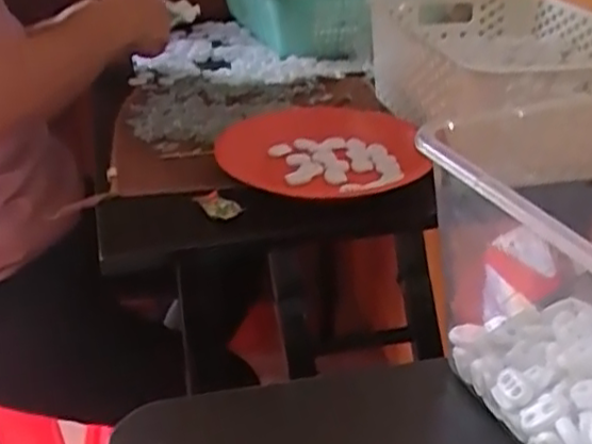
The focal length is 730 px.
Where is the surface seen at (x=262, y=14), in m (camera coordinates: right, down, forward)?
(-0.048, -0.301, 1.059)

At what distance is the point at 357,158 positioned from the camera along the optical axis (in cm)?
69.3

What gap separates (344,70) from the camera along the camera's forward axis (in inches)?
40.27

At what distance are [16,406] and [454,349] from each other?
2.057 feet

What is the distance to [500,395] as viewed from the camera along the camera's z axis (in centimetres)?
38.1

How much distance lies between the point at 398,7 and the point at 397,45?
0.141 ft

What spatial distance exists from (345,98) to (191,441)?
1.897 feet

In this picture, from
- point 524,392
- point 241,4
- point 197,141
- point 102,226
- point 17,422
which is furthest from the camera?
point 241,4

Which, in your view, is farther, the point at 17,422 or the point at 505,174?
the point at 17,422

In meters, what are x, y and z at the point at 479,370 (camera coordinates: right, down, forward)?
(0.100, 0.080, 0.398)

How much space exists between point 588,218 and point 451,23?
0.354 meters

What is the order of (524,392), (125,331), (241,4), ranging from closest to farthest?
(524,392), (125,331), (241,4)

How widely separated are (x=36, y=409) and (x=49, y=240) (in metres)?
0.211

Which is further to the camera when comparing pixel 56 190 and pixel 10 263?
pixel 56 190

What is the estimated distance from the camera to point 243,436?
0.379 meters

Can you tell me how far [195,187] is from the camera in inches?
25.55

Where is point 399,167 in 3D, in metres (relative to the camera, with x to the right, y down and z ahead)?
(0.095, -0.050, 0.667)

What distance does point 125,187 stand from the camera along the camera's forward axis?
0.654 m

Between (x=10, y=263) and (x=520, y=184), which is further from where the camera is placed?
(x=10, y=263)

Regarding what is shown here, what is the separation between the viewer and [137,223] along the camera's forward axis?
0.622 metres

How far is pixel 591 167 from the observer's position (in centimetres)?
65.8

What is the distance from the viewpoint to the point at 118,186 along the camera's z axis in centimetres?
66.1

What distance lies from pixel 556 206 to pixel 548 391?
31.1 centimetres
